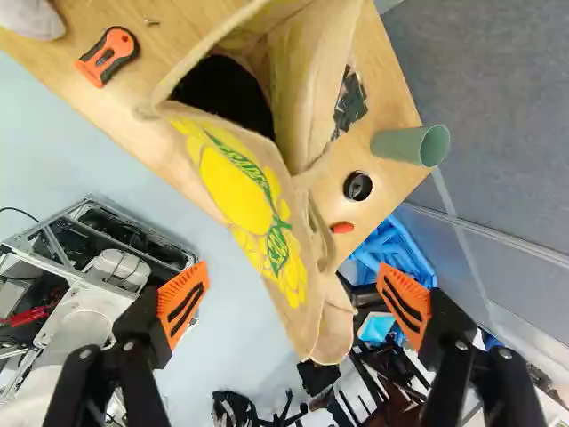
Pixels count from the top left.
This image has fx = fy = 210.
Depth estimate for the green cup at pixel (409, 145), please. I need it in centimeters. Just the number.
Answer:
44.4
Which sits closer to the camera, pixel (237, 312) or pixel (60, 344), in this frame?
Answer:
pixel (60, 344)
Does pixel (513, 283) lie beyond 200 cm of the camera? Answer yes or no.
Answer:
no
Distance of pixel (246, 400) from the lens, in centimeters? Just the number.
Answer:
182.4
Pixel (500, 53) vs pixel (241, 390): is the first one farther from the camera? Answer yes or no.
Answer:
no
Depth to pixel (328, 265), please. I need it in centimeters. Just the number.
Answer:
29.8
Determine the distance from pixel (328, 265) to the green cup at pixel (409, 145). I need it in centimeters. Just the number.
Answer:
32.9
